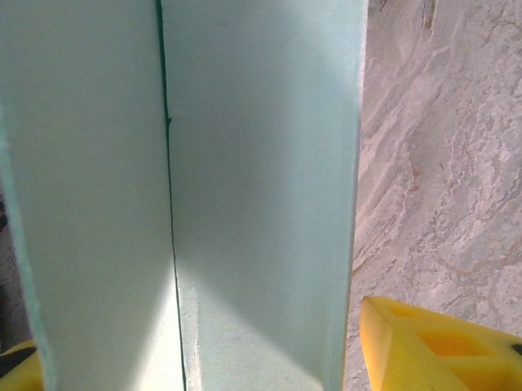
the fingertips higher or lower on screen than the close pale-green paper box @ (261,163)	lower
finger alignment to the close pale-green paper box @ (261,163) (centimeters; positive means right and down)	-0.2, -5.0
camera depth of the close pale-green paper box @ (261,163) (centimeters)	6.4
